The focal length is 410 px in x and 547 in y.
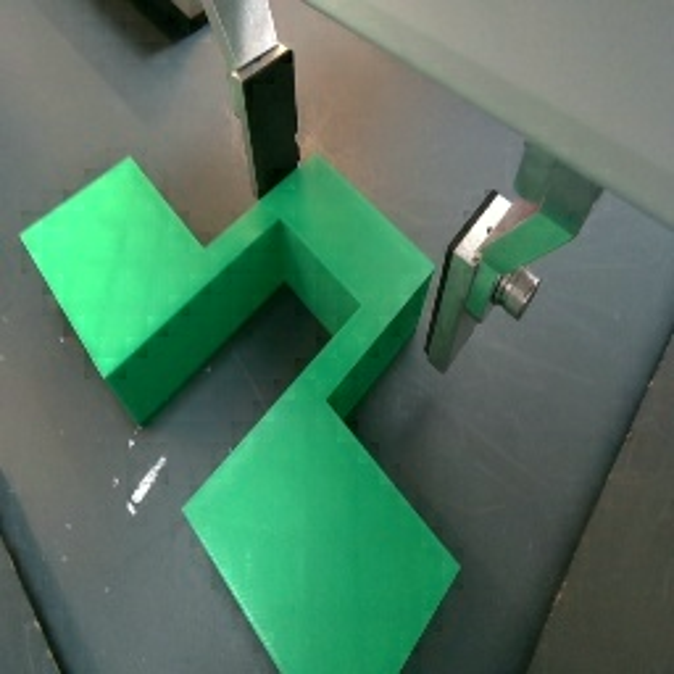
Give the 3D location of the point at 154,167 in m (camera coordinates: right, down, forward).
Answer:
(-0.087, -0.063, 0.203)

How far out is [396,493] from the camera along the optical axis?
11.4 cm

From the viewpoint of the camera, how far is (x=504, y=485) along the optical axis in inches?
5.70

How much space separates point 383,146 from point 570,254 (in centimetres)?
9.8

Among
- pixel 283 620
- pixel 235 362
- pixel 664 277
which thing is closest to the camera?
pixel 283 620

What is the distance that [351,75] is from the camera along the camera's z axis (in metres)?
0.236

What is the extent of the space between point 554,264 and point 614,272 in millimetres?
28

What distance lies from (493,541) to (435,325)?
0.060 meters

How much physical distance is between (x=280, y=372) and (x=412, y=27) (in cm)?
11.2

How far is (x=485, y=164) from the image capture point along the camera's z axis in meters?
0.209

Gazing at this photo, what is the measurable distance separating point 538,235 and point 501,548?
8.5 centimetres

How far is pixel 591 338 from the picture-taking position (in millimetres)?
170

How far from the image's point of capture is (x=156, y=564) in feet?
0.435

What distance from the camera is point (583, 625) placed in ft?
0.378

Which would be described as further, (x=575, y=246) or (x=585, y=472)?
(x=575, y=246)

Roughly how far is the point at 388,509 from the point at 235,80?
0.370 feet

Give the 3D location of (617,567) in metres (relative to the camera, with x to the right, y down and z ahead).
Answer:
(0.085, 0.051, 0.120)

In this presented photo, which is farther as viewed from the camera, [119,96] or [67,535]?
[119,96]

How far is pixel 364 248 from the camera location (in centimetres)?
14.7

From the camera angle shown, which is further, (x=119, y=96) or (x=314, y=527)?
(x=119, y=96)

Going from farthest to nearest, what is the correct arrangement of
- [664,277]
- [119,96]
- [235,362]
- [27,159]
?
[119,96]
[27,159]
[664,277]
[235,362]

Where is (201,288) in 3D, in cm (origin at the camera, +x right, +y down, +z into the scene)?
(-4.3, -1.2, 13.9)

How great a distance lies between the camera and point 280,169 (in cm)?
16.1
